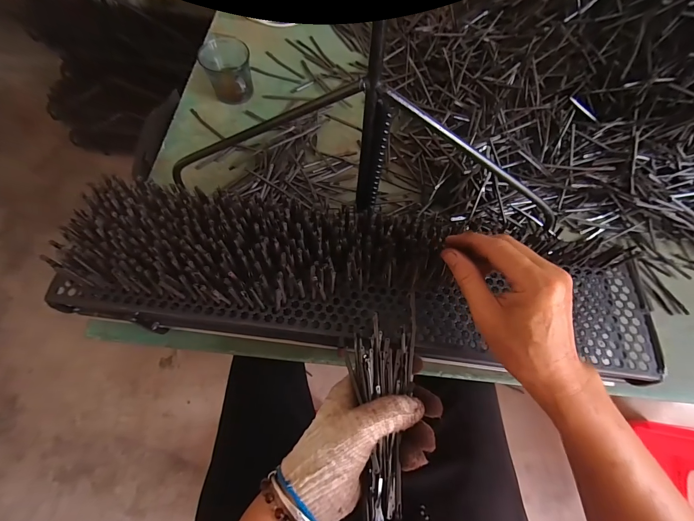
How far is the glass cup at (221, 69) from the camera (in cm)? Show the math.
Opposite edges: (225, 35), (225, 103)
Actual size ≈ 10.8 cm
Apparent size = 103 - 35 = 68 px
Focal length ≈ 320 px
Distance = focal length × actual size / apparent size = 320 × 10.8 / 68 = 50.8 cm
